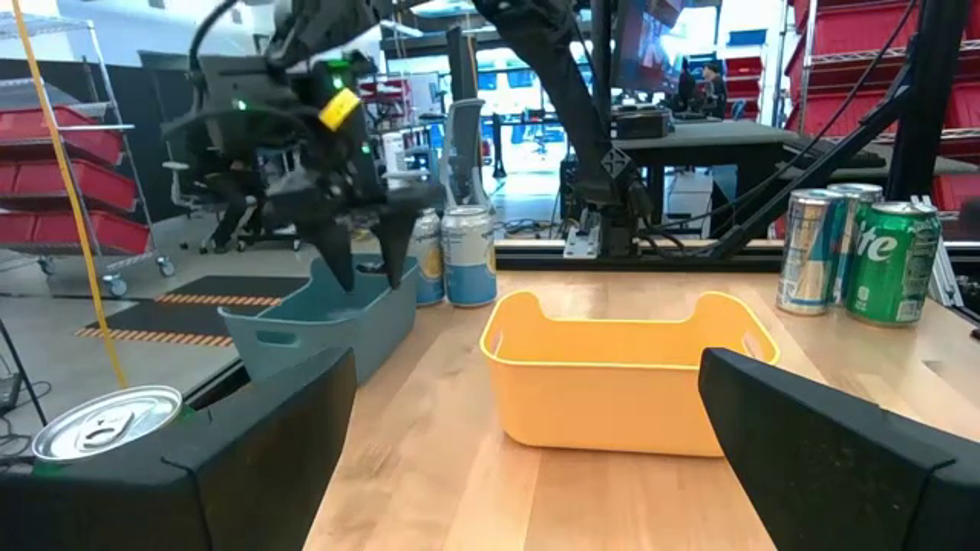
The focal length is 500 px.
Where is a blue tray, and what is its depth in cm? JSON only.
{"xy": [291, 323], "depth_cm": 42.5}
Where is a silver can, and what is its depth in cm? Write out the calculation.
Position in the image: (804, 293)
Edges: (802, 314), (819, 190)
Size in the image = √((819 − 802)² + (314 − 190)²) = 125 px
Actual size ≈ 14.3 cm
Distance from the camera = focal length × actual size / size in the image = 500 × 14.3 / 125 = 57.2 cm
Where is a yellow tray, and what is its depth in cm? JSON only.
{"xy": [593, 375], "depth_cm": 32.7}
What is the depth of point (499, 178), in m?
4.347
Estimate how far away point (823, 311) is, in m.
0.573
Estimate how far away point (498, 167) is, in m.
4.308
